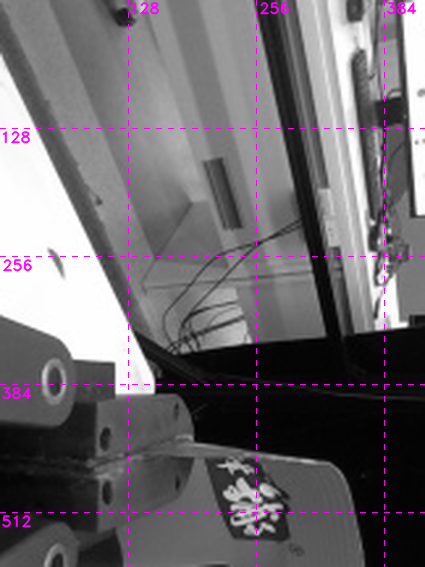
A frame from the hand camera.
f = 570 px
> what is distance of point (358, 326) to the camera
1.70 m
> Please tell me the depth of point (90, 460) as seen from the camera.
0.08 m
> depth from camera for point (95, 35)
1.80 m
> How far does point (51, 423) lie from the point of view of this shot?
0.07 m
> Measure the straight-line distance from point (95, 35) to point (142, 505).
1.90 m
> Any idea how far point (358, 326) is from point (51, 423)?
1.70 m
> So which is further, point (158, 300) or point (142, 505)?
point (158, 300)
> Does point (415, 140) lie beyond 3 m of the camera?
no
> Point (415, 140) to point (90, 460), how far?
1.83 m
